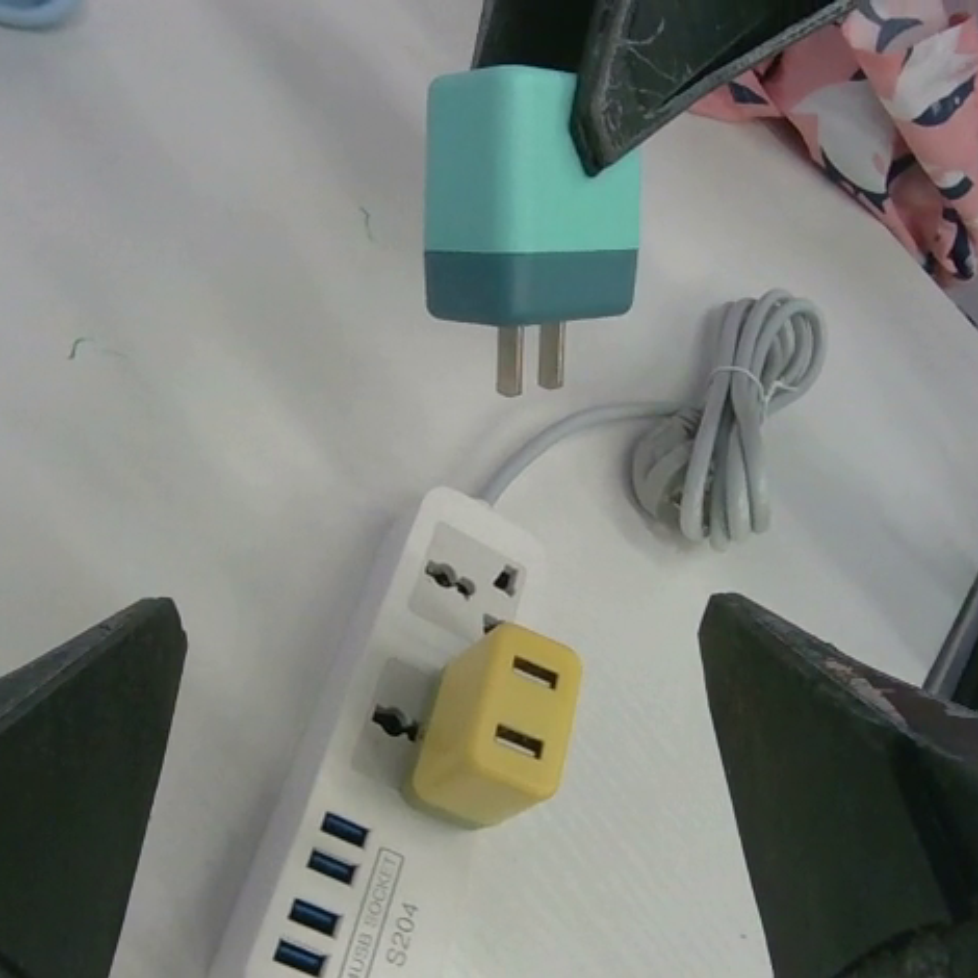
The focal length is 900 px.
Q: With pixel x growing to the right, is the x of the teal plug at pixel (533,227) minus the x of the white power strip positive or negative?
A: Positive.
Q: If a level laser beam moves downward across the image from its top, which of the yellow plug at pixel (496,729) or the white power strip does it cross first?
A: The yellow plug.
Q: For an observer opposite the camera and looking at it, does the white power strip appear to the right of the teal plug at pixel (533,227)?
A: Yes.
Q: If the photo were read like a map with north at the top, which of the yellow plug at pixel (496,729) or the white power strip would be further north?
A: The yellow plug.
